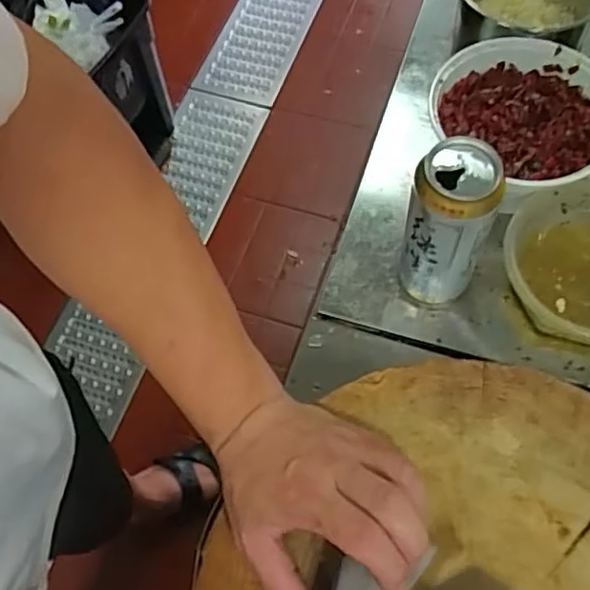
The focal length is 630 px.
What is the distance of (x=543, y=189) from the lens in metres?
0.54

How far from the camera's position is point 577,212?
527 millimetres

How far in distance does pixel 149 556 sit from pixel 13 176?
106.7 cm

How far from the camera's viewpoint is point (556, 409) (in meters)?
0.46

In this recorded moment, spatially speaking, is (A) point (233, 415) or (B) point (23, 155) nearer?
(B) point (23, 155)

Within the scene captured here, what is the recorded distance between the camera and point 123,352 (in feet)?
4.73

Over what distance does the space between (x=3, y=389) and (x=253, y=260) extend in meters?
1.08

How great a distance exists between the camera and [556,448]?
448 millimetres

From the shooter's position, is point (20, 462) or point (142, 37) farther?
point (142, 37)

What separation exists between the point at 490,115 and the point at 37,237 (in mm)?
439

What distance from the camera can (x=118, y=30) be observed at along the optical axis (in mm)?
1382

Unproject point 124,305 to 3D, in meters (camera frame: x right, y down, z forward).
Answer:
(-0.102, 0.006, 0.384)

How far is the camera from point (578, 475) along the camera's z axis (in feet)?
1.44

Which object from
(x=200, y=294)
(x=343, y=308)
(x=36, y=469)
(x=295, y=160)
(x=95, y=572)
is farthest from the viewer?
(x=295, y=160)

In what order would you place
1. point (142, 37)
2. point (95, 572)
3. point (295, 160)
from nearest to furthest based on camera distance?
point (95, 572) → point (142, 37) → point (295, 160)

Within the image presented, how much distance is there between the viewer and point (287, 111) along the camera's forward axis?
1731mm

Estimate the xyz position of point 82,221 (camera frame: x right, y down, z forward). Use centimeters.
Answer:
(-11.5, -4.1, 34.6)

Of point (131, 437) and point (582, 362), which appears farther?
point (131, 437)

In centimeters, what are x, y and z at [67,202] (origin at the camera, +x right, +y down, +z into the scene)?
(-12.1, -4.9, 33.8)

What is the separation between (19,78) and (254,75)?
62.66 inches

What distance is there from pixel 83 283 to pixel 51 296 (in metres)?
1.23

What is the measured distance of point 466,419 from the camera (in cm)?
46.3

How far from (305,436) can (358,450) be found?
3.6 centimetres
